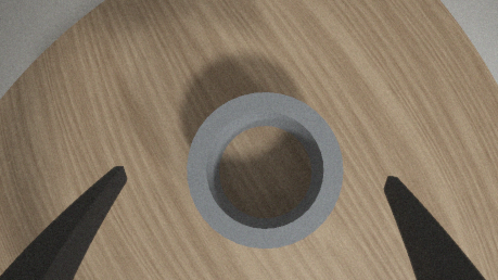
### Is the gap between the fingertips and the roll of tape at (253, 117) smaller than 4 cm? Write 1 for yes and 0 for no.
0

